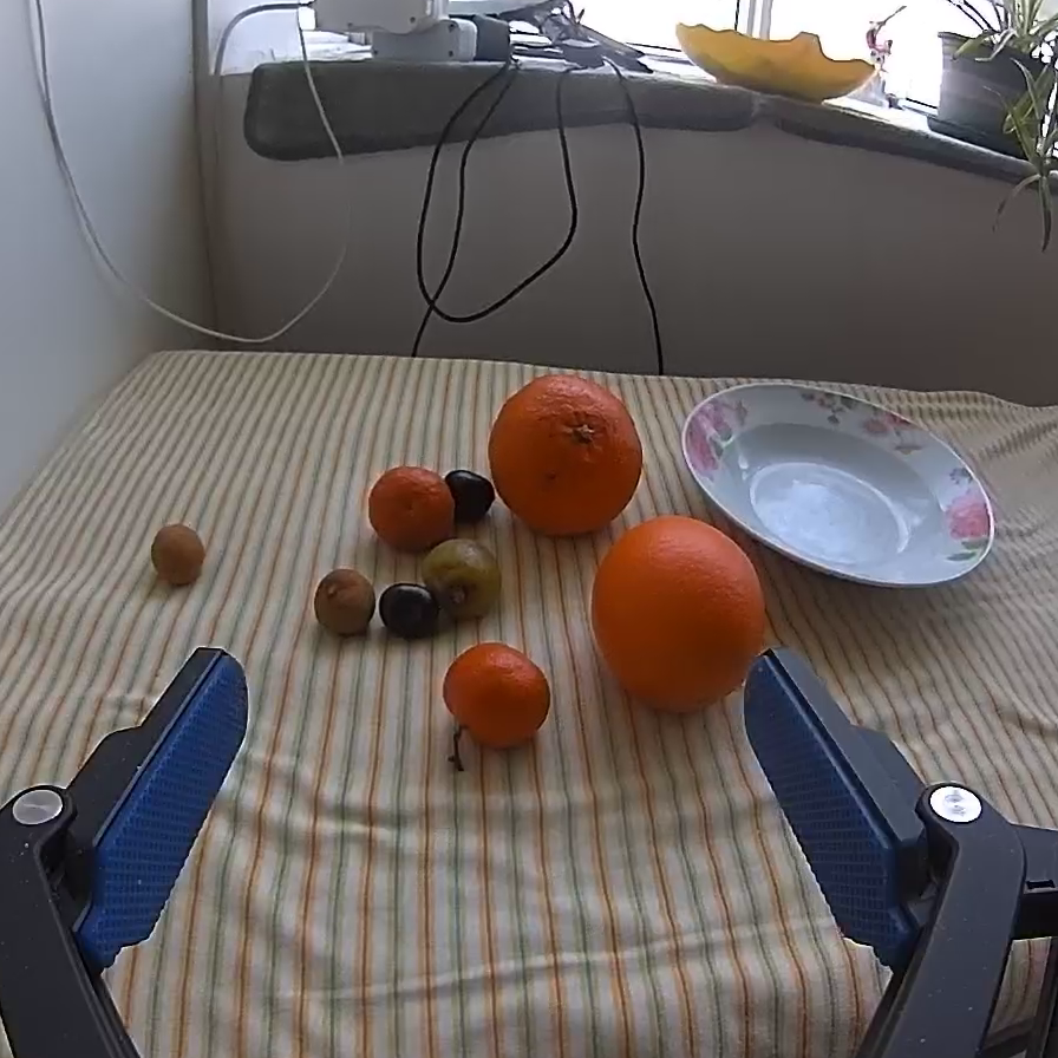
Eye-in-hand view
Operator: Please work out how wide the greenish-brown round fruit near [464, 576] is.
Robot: 30 mm
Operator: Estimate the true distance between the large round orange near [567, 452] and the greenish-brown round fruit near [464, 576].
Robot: 72 mm
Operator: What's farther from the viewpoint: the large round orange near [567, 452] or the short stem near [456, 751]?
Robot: the large round orange
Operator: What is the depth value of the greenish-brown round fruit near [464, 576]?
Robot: 290 mm
